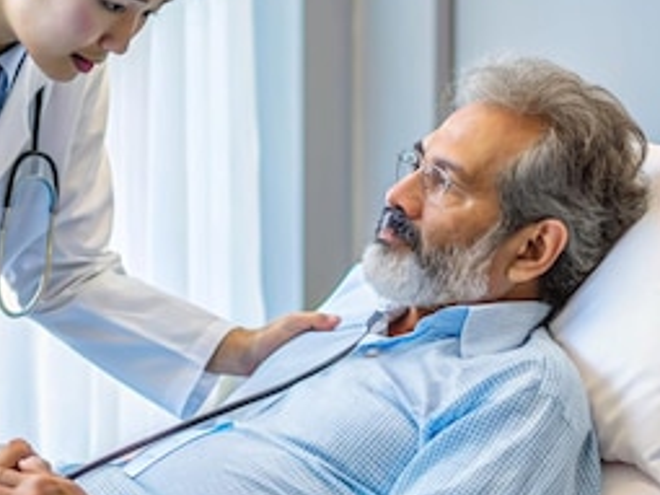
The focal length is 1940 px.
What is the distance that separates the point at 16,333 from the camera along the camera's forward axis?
3.02 meters

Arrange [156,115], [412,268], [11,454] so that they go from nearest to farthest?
[11,454] < [412,268] < [156,115]

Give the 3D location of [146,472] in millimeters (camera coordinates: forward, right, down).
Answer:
(2054, -195, 239)

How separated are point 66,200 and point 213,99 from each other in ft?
3.61

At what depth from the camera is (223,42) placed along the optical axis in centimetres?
333

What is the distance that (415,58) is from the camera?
335 centimetres

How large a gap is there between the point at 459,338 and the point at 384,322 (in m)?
0.13

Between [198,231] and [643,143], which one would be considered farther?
[198,231]

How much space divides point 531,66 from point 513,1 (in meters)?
1.03

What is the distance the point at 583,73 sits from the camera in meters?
3.12

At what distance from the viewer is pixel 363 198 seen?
3503mm

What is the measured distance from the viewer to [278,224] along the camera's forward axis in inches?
137

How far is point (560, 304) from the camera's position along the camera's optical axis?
2220mm

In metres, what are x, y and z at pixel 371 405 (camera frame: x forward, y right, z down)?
(2.04, 0.04, 0.16)

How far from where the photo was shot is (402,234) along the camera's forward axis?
2.16 metres

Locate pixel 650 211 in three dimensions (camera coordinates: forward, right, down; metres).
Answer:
(2.20, 0.36, -0.04)

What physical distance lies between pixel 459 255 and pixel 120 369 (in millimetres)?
461

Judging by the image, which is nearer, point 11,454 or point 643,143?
point 11,454

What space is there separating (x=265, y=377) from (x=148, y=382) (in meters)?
0.15

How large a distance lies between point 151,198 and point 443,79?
542mm

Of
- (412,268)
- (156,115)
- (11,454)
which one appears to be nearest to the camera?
(11,454)

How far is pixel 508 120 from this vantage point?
7.10 ft

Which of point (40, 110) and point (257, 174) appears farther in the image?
point (257, 174)
